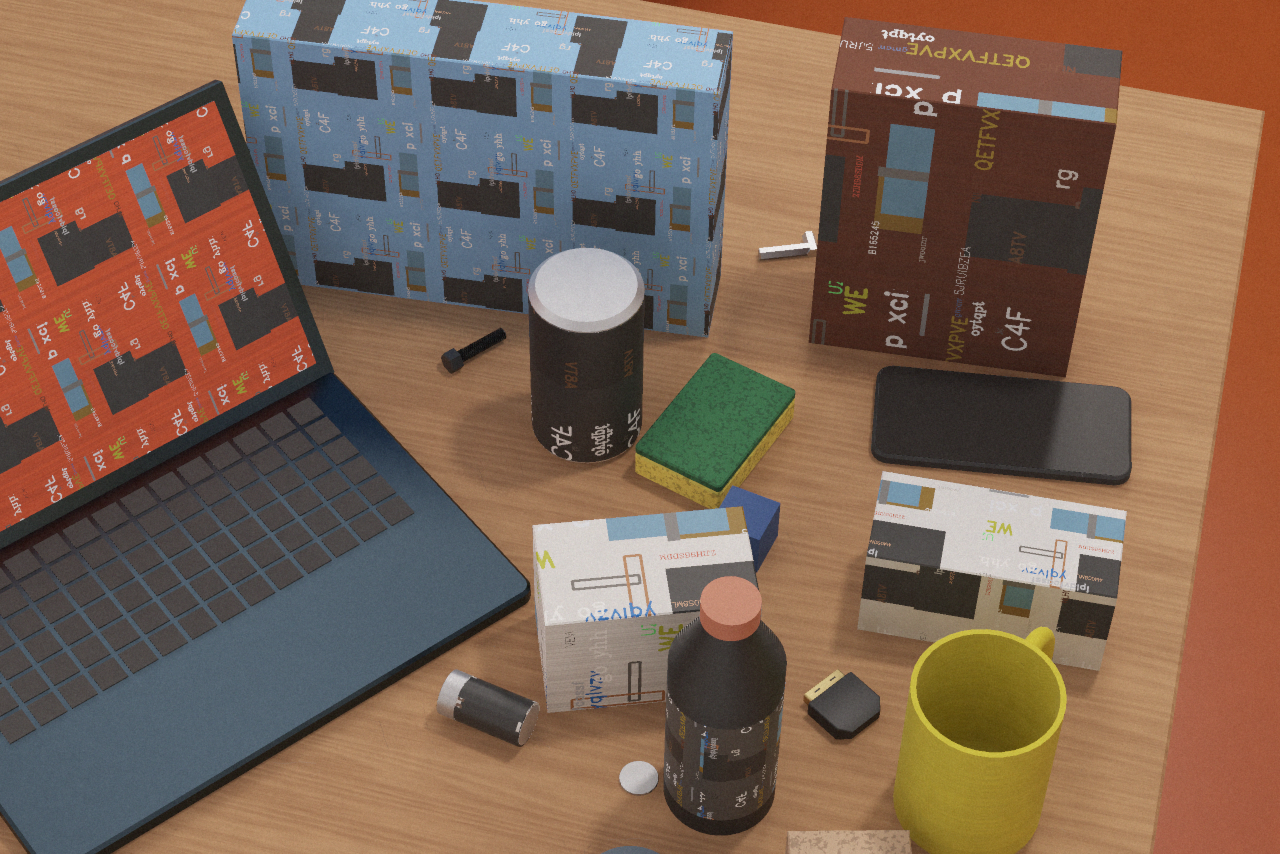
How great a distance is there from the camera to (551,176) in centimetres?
154.1

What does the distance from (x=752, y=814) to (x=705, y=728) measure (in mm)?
89

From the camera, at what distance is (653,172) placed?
5.004 ft

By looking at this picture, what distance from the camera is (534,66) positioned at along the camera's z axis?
1484 mm

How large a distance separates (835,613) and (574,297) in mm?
232

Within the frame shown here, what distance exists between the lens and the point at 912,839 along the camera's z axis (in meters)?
1.389

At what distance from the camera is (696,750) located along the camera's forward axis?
133.6 centimetres

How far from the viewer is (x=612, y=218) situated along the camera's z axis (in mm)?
1559

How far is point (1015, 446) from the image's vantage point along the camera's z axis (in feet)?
5.115

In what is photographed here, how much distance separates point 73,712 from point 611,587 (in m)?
0.301

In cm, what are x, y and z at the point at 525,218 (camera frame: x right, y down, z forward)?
(-6.9, -12.5, 157.1)

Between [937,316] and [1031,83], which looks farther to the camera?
[937,316]

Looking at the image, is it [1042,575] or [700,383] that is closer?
[1042,575]

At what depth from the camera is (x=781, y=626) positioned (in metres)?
1.480

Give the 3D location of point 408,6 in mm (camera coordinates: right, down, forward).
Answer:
(-134, -243, 1516)

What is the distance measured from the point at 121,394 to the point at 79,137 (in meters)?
0.289
